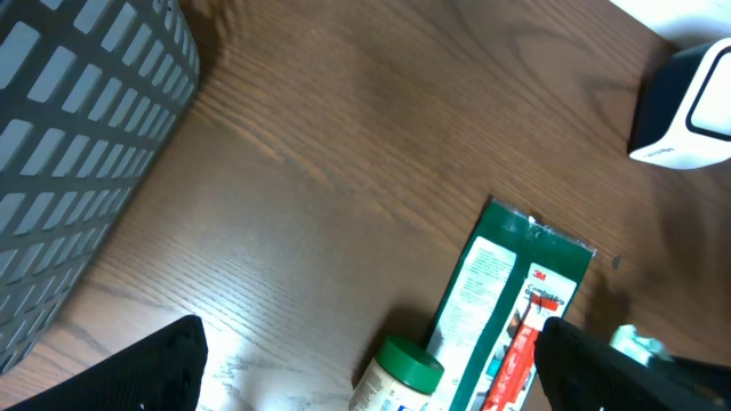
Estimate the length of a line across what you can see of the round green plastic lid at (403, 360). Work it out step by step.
Real size ≈ 6.2 cm
Opposite edges: (381, 347), (439, 382)
Size in the image = √((439 - 381)² + (382 - 347)²) = 68 px
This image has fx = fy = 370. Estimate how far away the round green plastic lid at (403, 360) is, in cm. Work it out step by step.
Distance from the camera = focal length · real size / size in the image = 370 · 6.2 / 68 = 33.7 cm
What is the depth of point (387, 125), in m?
0.40
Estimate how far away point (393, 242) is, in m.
0.40
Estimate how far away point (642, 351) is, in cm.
36.1
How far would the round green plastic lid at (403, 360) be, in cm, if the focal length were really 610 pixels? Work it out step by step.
Distance from the camera = focal length · real size / size in the image = 610 · 6.2 / 68 = 55.6 cm
